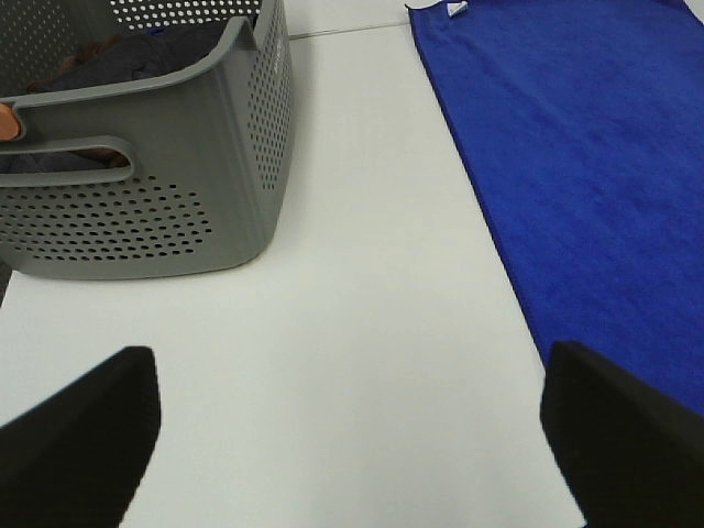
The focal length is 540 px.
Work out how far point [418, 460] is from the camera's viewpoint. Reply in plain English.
The distance between the lens and point [418, 460] is 0.346 m.
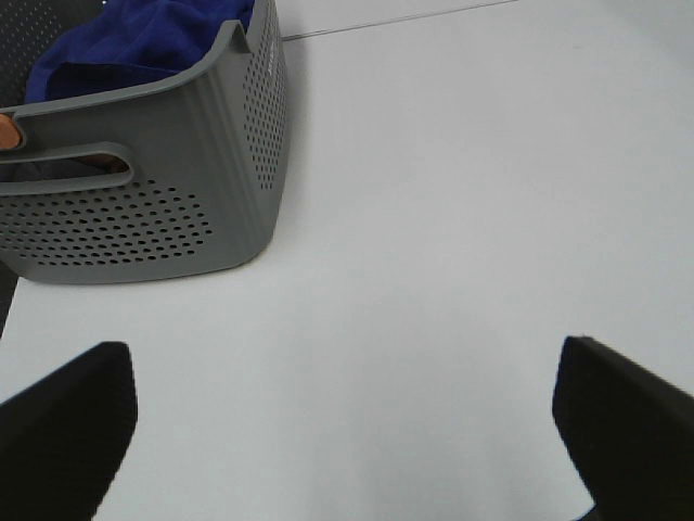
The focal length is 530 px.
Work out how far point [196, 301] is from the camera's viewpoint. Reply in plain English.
The distance between the lens and point [196, 301] is 0.440 m.
